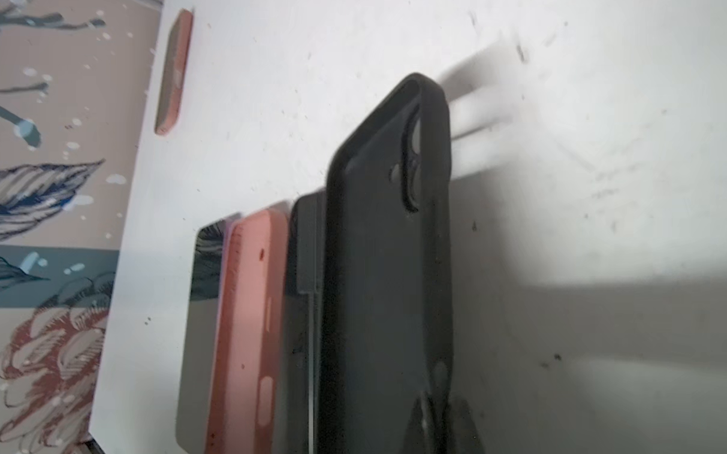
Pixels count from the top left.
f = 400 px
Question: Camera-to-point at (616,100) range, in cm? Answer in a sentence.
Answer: It's about 9.6 cm away.

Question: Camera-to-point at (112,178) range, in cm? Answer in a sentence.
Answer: It's about 78.4 cm away.

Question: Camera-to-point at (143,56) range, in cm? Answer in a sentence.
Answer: It's about 82.7 cm away.

